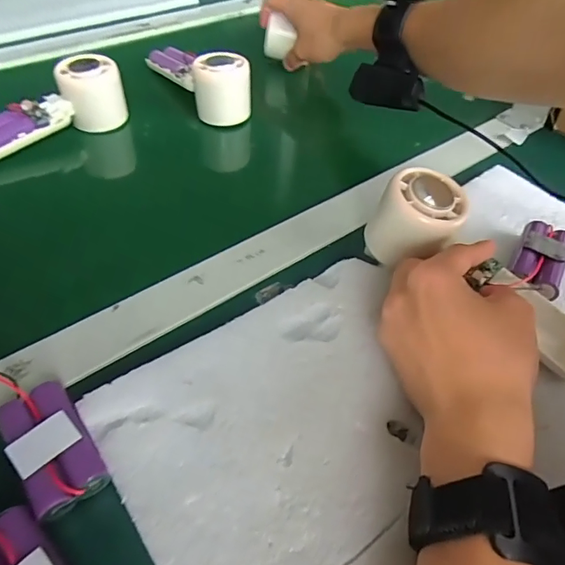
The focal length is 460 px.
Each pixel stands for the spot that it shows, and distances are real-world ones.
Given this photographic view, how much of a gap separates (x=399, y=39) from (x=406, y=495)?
1.196ft

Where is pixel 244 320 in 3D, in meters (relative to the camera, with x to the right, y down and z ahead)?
(-0.024, 0.024, 0.298)

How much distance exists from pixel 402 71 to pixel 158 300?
0.973 ft

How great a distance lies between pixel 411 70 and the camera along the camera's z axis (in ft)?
1.363

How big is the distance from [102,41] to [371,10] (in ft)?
1.152

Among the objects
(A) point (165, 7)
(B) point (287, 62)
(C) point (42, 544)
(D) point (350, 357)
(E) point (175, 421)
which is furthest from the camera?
(A) point (165, 7)

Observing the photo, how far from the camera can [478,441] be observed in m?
0.194

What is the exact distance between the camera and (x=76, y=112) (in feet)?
1.456

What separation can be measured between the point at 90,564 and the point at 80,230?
51.1cm

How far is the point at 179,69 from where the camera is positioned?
504 mm

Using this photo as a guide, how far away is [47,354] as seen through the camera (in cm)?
28.3

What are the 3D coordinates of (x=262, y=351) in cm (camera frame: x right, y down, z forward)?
(-1.2, 4.3, 28.4)

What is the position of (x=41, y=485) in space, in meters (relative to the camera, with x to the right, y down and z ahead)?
(-0.115, 0.097, 0.220)

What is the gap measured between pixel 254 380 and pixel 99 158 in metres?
0.334

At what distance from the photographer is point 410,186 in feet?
0.993

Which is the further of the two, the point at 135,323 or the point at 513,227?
the point at 513,227

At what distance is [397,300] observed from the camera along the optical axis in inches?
10.12

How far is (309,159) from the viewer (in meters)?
0.628

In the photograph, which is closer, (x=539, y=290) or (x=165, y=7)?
(x=539, y=290)

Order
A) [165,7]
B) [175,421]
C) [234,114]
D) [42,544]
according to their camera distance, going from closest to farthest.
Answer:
1. [42,544]
2. [175,421]
3. [234,114]
4. [165,7]

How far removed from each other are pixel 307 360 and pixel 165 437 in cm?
9.4

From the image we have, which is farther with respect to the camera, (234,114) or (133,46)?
(133,46)

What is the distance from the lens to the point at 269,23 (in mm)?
543
